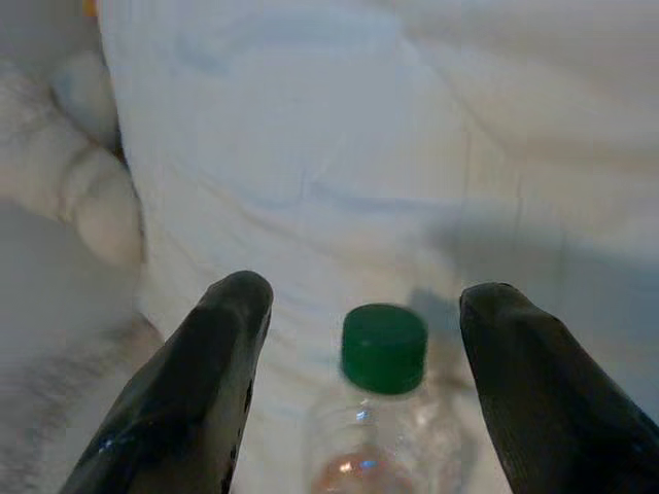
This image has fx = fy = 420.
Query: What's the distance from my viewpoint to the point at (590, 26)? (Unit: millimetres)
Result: approximately 108 mm
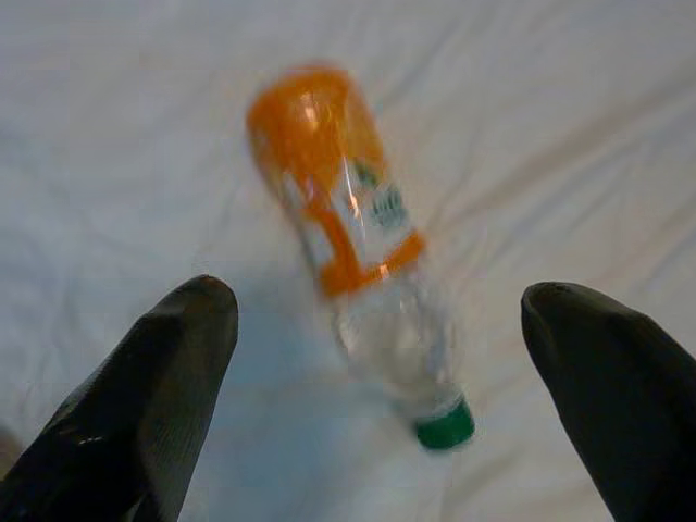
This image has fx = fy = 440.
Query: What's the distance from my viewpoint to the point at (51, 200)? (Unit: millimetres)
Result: approximately 218 mm
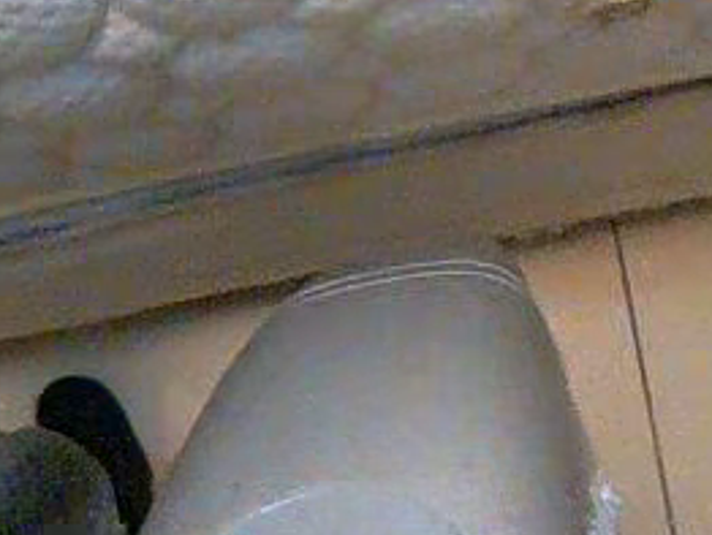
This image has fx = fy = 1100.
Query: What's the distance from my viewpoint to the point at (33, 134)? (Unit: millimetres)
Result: approximately 452 mm
